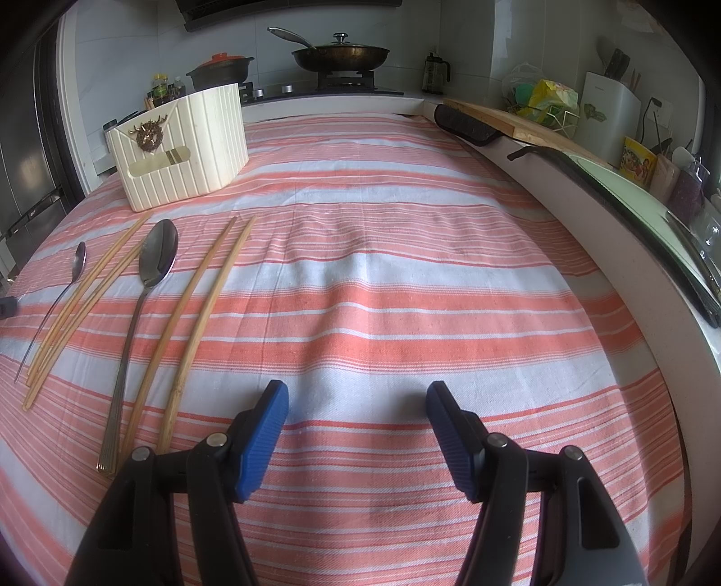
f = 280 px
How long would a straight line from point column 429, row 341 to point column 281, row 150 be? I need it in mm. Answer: approx. 357 mm
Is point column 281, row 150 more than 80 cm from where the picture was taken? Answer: nope
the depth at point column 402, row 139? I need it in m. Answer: approx. 0.377 m
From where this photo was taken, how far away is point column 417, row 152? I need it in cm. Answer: approx. 33.9 cm
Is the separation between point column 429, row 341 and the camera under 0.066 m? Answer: nope
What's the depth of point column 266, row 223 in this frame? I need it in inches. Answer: approx. 8.4 in
